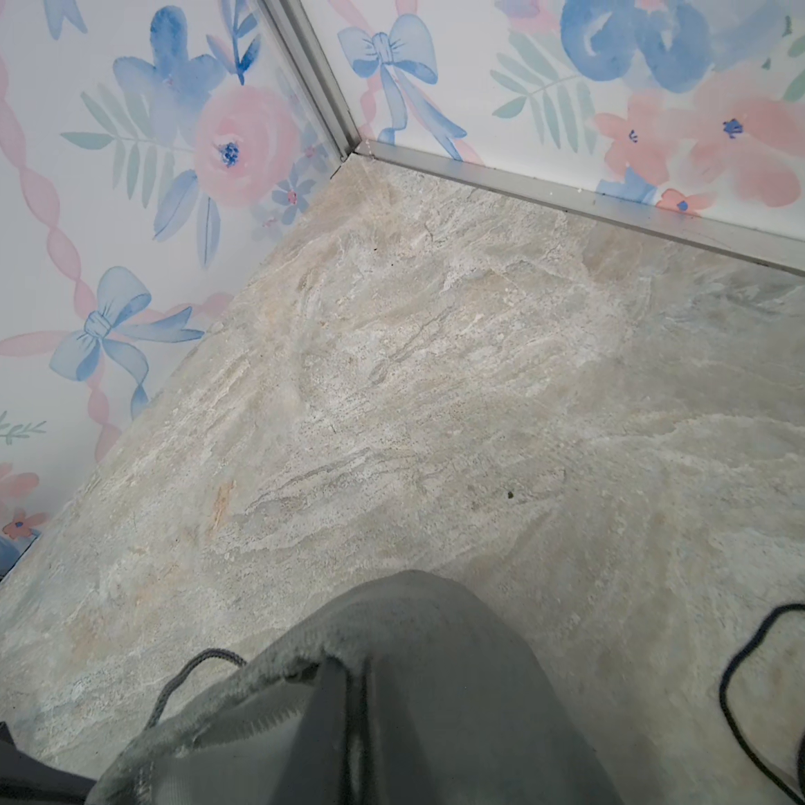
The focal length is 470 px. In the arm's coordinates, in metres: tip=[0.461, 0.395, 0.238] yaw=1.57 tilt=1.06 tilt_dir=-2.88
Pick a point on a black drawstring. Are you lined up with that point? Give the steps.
Black drawstring: pixel (207, 653)
Where the gripper would land if lowered vertically: (523, 706)
Offset right in the image ≈ -0.236 m
Offset up in the image ≈ 0.033 m
Image right, in the arm's axes = (cos(yaw), sin(yaw)) = (cos(1.57), sin(1.57)) = (0.001, 1.000)
Image up, in the arm's axes = (-sin(yaw), cos(yaw)) = (-1.000, 0.001)
Move = offset right × image right + offset up × image up = -0.236 × (0.001, 1.000) + 0.033 × (-1.000, 0.001) = (-0.033, -0.236) m
Target = tip + move = (0.461, 0.395) + (-0.033, -0.236) = (0.428, 0.159) m
Length of the move = √((-0.033)² + (-0.236)²) = 0.238 m
Lined up (within 0.02 m)? 0.238 ≥ 0.02, so no
